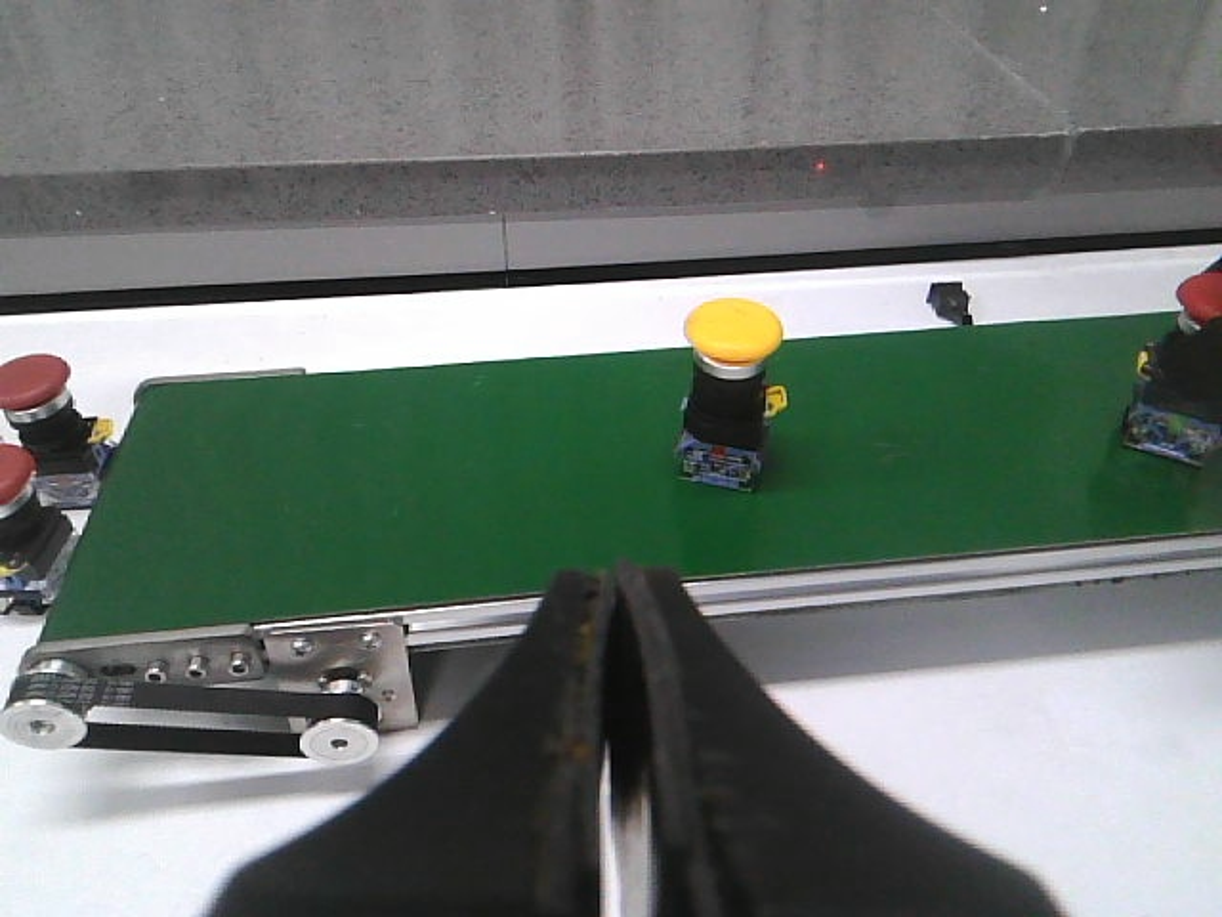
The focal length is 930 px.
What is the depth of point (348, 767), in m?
0.371
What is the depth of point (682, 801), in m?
0.069
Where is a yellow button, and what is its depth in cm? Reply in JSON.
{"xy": [736, 333], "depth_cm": 35.4}
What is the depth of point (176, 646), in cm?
33.3
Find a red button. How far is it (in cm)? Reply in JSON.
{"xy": [31, 381], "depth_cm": 43.8}
